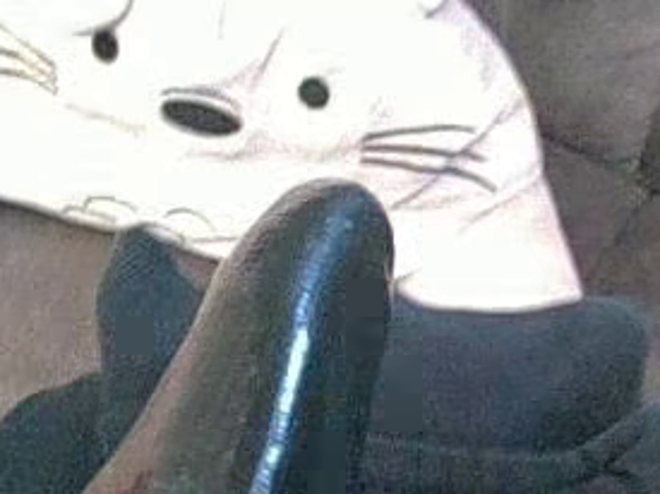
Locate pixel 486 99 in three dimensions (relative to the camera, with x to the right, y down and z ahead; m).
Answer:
(0.091, -0.085, 0.561)

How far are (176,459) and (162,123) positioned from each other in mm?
506

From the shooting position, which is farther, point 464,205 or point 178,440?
point 464,205

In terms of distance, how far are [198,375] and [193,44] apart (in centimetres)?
48.0

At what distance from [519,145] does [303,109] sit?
136 mm

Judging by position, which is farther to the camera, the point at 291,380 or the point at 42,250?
the point at 42,250

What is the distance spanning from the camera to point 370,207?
102 millimetres

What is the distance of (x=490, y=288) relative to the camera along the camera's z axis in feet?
1.887

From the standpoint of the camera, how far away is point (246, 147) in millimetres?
552

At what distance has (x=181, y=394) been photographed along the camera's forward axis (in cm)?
7.0

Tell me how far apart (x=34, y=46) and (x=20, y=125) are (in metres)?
0.050

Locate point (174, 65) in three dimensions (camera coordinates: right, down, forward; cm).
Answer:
(-8.2, -9.7, 53.8)

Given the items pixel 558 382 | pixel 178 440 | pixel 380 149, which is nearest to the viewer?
pixel 178 440

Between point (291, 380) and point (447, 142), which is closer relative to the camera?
point (291, 380)

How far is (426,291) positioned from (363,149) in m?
0.099

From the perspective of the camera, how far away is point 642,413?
0.141 metres

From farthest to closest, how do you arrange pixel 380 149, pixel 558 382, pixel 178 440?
pixel 380 149 → pixel 558 382 → pixel 178 440

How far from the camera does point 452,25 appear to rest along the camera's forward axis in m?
0.546

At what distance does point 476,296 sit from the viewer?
57.7 cm

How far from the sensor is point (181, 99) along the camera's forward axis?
546 millimetres

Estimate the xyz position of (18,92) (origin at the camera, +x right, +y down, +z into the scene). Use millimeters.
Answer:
(-178, -88, 582)

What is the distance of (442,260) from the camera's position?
22.88 inches

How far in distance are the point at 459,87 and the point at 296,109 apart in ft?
0.306
